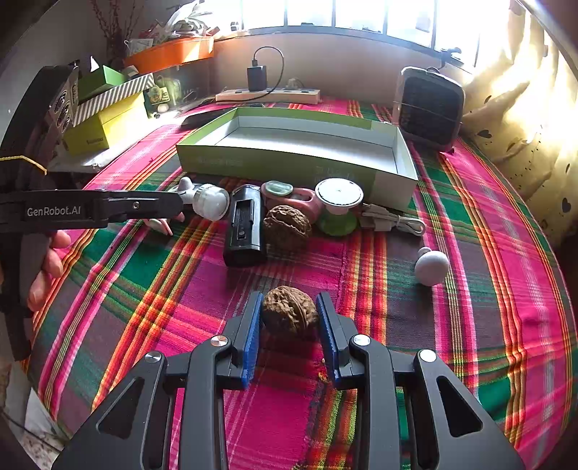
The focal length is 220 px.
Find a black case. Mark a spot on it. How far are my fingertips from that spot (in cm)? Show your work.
Where the fingertips would meet: at (289, 304), depth ≈ 12.9 cm
Black case: at (246, 227), depth ≈ 14.3 cm
Ahead = object depth − fingertip depth = 14.3 − 12.9 = 1.4 cm
Right of the fingertips ≈ -2.8 cm
Down from the fingertips ≈ -4.6 cm
Distance = √(ahead² + right² + down²) = √(1.4² + (-2.8)² + (-4.6)²) = 5.6 cm
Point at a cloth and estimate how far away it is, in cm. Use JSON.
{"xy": [470, 289], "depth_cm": 12.8}
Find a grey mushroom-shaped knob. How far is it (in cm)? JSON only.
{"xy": [432, 268], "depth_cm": 12.2}
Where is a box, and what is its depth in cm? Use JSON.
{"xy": [275, 162], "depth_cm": 18.7}
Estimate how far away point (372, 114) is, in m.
0.404
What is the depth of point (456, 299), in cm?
12.4
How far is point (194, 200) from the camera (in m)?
0.164
